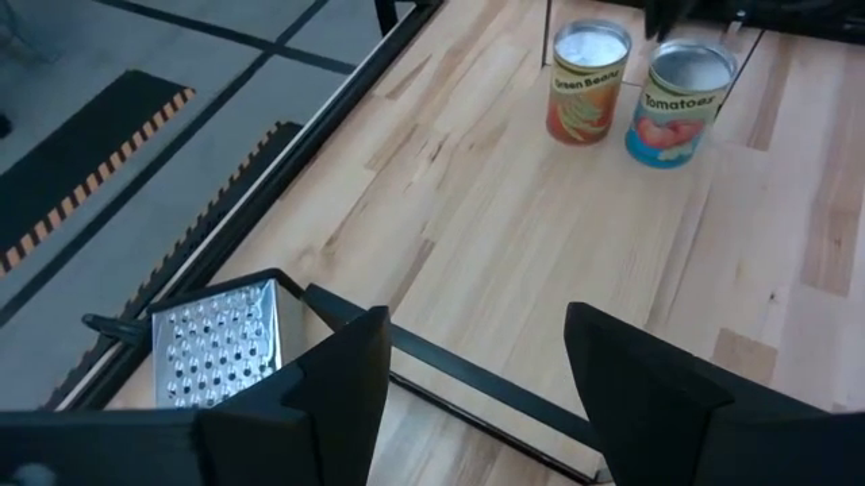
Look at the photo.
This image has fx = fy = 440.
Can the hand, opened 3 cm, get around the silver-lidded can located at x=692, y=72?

No

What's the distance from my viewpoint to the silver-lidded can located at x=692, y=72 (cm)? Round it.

About 36 cm from the camera.

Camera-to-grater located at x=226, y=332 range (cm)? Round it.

About 38 cm from the camera.

